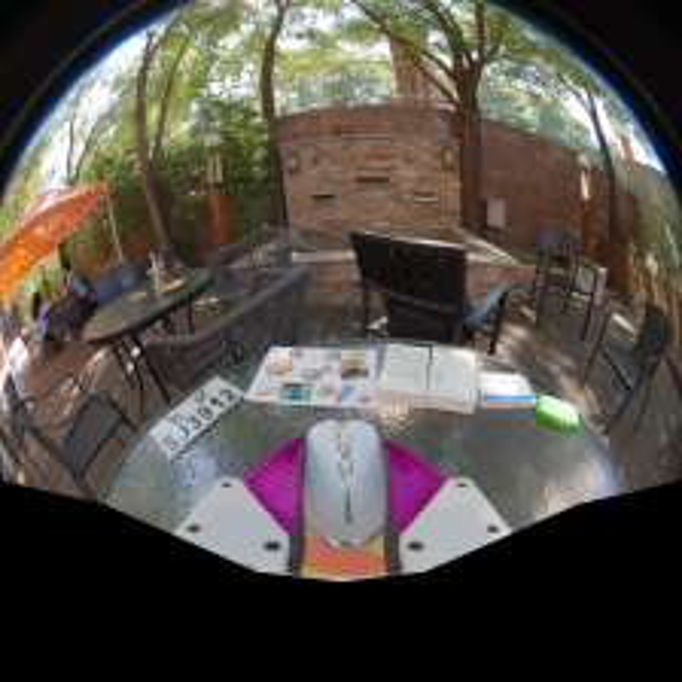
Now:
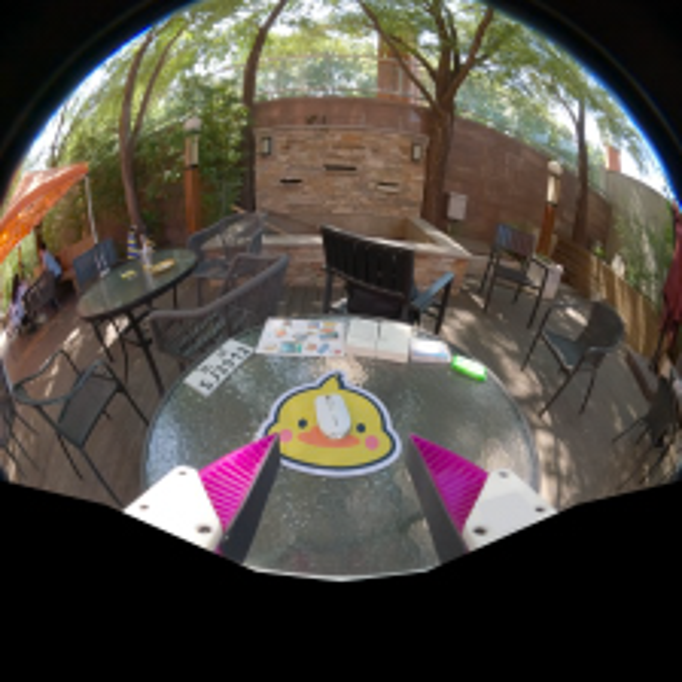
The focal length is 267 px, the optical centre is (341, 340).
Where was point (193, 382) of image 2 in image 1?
[157, 436]
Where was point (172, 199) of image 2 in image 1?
[201, 220]
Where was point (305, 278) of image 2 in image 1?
[343, 297]
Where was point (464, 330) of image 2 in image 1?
[518, 348]
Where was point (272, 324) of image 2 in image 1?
[275, 354]
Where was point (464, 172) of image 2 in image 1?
[499, 176]
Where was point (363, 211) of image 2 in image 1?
[401, 224]
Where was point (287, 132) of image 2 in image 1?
[314, 145]
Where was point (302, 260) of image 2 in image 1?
[339, 277]
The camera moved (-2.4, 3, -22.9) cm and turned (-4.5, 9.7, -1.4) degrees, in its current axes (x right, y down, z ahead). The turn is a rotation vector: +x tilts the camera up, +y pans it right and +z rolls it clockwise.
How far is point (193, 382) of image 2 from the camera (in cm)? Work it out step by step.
Same point in image 1: (157, 436)
Lens distortion: too large to triangulate
Depth ≈ 51.8 cm
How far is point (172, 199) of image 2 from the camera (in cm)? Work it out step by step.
Same point in image 1: (201, 220)
Lens distortion: too large to triangulate
Depth ≈ 320.5 cm
